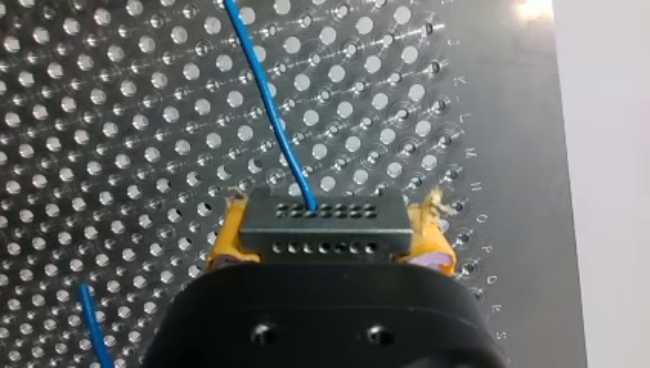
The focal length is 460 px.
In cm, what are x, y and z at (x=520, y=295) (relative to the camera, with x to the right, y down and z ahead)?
(11.9, 6.4, 27.9)

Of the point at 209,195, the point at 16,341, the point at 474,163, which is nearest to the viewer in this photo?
the point at 474,163

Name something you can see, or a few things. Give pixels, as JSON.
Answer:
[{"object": "connector", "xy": [322, 226]}]

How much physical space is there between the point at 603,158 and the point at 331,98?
15.3cm

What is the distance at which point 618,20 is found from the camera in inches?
9.15

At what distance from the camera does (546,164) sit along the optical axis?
254 mm

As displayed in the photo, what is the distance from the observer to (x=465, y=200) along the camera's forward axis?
26.5 cm

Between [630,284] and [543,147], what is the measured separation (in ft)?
0.337

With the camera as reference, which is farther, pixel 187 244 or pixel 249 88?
pixel 187 244

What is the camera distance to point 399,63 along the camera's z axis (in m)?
0.247

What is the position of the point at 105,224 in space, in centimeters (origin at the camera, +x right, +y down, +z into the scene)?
(-14.1, 2.3, 29.8)

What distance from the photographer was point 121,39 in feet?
0.854

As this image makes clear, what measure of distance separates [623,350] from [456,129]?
0.178 metres

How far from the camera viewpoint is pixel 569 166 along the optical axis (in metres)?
0.256

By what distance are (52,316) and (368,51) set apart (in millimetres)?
283

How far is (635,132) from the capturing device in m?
0.248

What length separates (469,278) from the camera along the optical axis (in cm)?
27.9
